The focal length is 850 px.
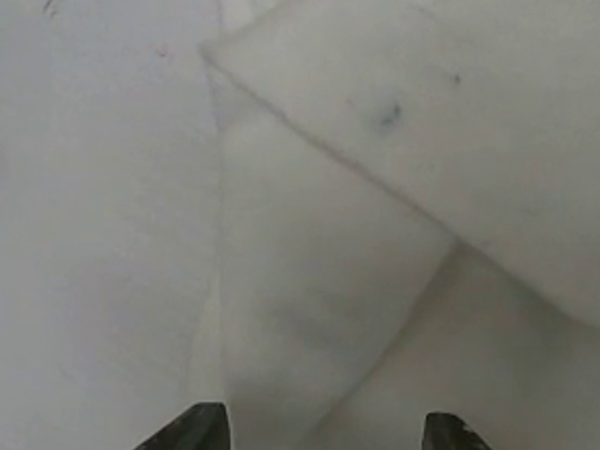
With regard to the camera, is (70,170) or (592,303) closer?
(592,303)

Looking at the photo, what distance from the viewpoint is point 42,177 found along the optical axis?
0.198 metres

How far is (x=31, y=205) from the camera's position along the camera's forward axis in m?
0.200

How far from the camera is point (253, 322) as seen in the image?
0.169 metres

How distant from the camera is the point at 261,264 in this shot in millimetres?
167

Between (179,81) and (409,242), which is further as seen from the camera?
(179,81)

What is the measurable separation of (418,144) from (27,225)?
0.097 meters

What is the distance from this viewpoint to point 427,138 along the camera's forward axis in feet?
0.504

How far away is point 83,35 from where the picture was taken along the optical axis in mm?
187

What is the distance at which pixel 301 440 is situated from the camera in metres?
0.181

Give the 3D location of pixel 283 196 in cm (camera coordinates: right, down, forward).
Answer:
(-0.3, -0.5, 16.3)

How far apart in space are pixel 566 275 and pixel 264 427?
0.226ft

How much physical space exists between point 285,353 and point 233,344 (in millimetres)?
11

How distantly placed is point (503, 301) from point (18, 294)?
11.4cm

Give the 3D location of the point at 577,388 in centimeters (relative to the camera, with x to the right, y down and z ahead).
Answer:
(5.6, 3.3, 16.7)

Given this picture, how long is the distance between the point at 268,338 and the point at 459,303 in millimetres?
39

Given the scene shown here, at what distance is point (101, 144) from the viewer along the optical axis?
19.1cm

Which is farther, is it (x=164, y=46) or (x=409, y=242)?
(x=164, y=46)

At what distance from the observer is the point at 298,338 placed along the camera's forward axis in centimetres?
16.8

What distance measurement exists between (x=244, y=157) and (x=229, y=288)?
0.026 metres

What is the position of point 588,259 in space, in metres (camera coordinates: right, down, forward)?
(0.053, 0.006, 0.155)
